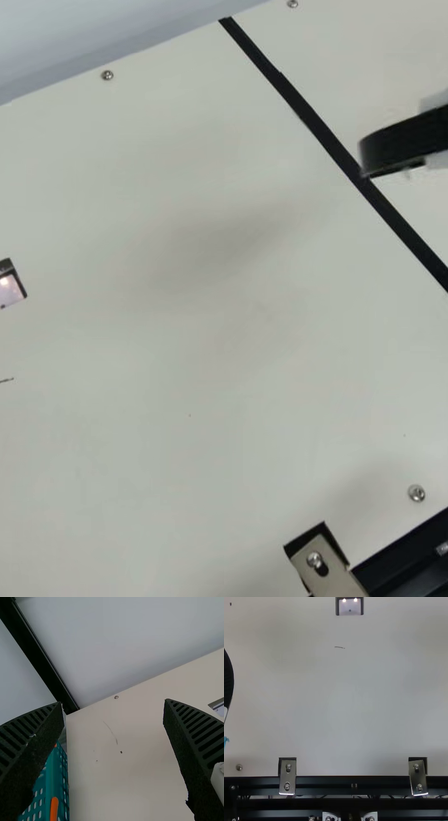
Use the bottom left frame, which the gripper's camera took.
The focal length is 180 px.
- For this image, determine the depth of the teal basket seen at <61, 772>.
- Approximately 16.8 inches.
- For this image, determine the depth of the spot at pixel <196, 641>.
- Approximately 24.7 inches.
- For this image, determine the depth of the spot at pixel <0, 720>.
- Approximately 24.8 inches.
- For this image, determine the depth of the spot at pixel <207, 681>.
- Approximately 19.9 inches.
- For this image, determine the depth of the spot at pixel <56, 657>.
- Approximately 22.2 inches.
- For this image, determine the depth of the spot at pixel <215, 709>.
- Approximately 16.8 inches.
